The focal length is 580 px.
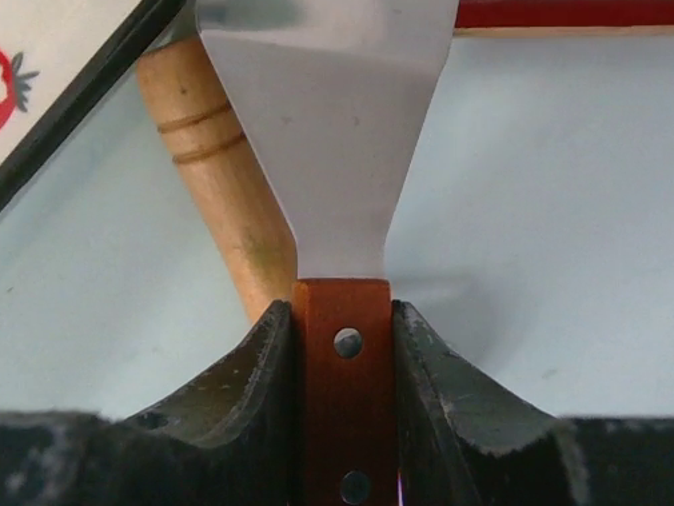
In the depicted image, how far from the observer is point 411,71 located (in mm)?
125

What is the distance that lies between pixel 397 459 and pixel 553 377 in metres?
0.179

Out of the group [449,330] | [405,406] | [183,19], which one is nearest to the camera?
[405,406]

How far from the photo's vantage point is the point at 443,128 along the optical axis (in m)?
0.207

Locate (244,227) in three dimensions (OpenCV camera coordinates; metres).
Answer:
(-0.030, -0.008, 0.186)

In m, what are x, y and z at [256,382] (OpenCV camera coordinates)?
(-0.013, 0.021, 0.093)

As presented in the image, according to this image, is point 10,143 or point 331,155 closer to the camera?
point 331,155

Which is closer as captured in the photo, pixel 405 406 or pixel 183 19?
pixel 405 406

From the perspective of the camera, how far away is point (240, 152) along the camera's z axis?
0.177 m

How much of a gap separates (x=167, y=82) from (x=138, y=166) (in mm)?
44

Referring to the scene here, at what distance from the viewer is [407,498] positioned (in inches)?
4.04

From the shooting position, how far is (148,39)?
0.166 m

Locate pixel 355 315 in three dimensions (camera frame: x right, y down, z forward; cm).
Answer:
(0.4, 1.3, 11.7)

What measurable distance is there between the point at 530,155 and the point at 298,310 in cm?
13.6

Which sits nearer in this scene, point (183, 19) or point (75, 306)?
point (183, 19)

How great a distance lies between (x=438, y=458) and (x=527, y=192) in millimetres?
170

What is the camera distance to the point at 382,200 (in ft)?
0.414

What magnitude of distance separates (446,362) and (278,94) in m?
0.069

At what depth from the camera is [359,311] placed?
0.117m

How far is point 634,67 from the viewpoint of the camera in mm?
206

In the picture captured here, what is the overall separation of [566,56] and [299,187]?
12.9 cm

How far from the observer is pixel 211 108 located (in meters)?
0.167

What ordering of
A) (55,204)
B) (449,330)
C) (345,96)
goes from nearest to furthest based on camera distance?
(345,96)
(55,204)
(449,330)
